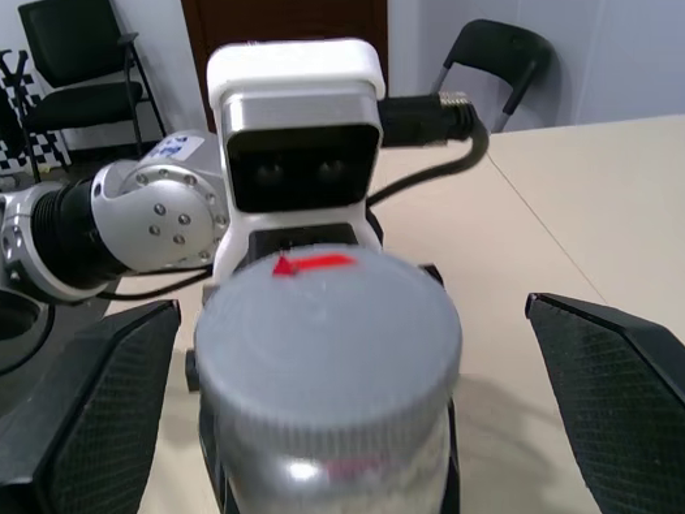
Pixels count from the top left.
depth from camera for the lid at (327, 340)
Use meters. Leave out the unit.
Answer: 0.081
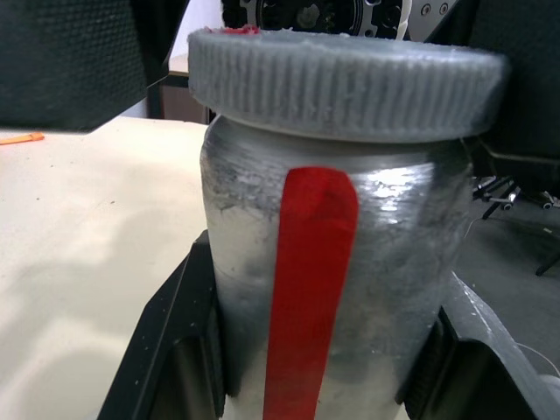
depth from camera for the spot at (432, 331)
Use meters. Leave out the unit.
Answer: 0.062
